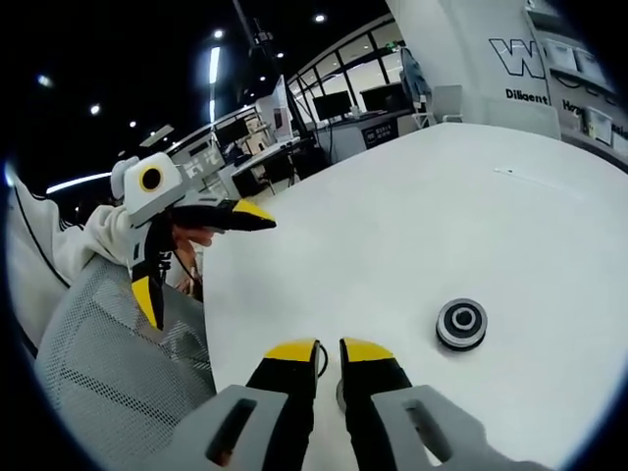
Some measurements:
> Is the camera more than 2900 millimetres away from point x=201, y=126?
Yes
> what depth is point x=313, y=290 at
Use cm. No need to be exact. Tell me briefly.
Point x=313, y=290 is at a depth of 23 centimetres.
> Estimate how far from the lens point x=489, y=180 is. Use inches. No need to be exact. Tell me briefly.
Point x=489, y=180 appears at a camera distance of 11 inches.
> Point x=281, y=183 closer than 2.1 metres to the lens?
No
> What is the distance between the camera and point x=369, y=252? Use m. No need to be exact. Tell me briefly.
The distance from the camera to point x=369, y=252 is 0.25 metres.
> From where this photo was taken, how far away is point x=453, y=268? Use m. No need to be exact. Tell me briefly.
Along the camera's viewing axis, point x=453, y=268 is 0.18 metres out.
